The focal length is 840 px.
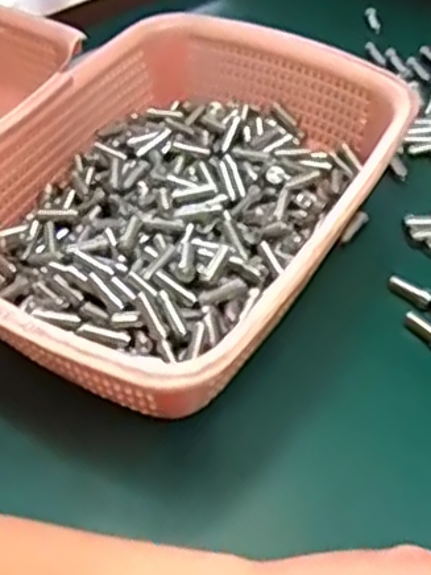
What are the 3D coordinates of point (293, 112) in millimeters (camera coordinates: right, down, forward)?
(55, -124, 591)

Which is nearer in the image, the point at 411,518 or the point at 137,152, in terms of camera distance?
the point at 411,518

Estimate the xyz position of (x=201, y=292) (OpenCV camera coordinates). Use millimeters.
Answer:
(-8, 2, 473)

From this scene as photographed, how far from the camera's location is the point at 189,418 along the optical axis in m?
0.46

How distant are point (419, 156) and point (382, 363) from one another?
0.622 ft

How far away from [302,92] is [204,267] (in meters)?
0.17

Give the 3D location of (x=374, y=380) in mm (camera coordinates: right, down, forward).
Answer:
(86, 49, 474)

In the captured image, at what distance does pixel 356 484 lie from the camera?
1.489 feet

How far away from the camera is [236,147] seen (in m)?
0.57

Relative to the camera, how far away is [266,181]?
54.7 cm

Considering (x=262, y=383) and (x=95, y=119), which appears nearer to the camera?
(x=262, y=383)

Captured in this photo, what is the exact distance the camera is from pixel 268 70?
58.5cm

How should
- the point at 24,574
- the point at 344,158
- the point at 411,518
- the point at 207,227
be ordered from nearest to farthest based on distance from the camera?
the point at 24,574, the point at 411,518, the point at 207,227, the point at 344,158

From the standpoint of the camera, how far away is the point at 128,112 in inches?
23.58

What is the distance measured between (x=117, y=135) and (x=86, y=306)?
0.17 metres

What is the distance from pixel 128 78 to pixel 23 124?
0.332ft

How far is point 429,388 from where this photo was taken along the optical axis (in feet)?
1.55

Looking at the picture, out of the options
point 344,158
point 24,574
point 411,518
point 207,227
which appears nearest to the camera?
point 24,574

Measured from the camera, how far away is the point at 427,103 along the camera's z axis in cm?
63.7

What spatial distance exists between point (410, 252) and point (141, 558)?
280 mm

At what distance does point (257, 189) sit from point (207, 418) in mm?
161

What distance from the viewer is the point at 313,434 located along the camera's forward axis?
46.2 cm
